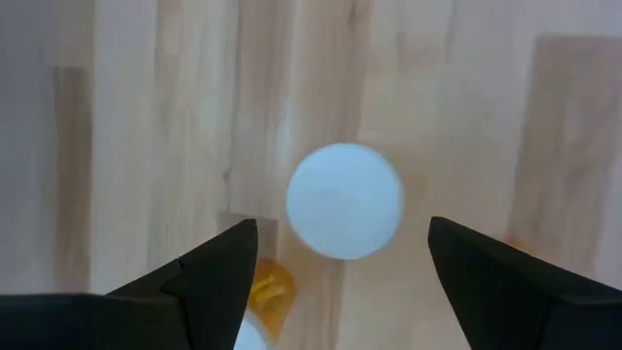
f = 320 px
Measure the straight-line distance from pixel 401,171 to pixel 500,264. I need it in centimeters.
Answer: about 11.1 cm
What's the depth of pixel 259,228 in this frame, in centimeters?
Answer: about 19.4 cm
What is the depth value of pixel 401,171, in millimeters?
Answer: about 178 mm
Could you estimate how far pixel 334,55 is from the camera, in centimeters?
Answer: about 17.9 cm
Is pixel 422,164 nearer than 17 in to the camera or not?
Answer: yes
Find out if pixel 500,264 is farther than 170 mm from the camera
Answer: no
